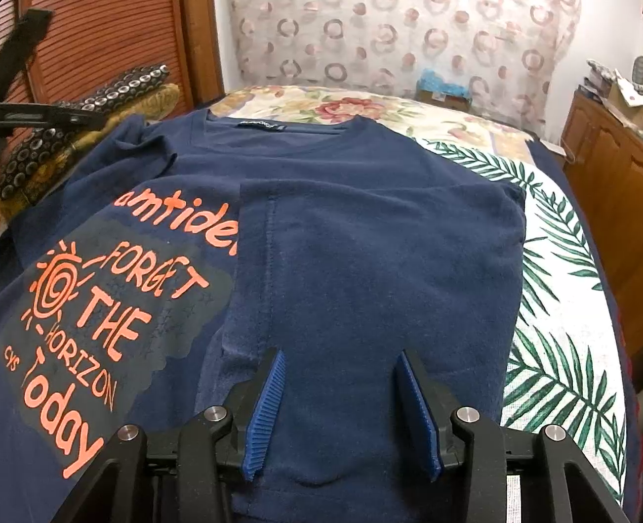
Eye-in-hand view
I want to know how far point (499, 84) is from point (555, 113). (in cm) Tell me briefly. The segment joining point (499, 84) and point (555, 113) has a length of 43.7 cm.
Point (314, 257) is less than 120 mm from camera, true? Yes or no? no
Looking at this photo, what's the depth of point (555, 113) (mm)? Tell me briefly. In camera coordinates, point (555, 113) has a depth of 1366 mm.
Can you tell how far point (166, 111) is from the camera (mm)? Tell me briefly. Looking through the camera, point (166, 111) is about 379 mm away.
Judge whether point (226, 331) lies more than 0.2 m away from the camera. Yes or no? no
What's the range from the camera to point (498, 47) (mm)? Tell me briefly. The distance from the camera to point (498, 47) is 1256 mm.
